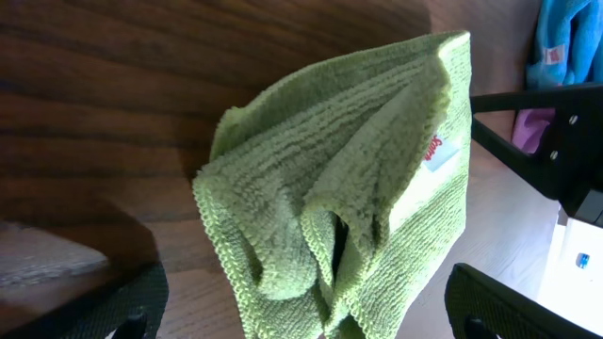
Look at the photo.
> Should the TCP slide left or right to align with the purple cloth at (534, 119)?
right
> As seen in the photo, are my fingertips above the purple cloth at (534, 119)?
no
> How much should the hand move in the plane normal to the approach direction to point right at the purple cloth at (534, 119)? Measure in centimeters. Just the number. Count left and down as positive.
(-26.1, 2.7)
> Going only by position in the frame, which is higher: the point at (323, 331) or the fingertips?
the fingertips
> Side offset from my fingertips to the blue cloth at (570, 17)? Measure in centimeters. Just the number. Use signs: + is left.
-29.9
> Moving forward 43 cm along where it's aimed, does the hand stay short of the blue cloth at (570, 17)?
no
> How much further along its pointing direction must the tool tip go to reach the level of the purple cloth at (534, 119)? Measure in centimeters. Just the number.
26.3
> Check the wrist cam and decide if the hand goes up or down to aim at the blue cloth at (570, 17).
up
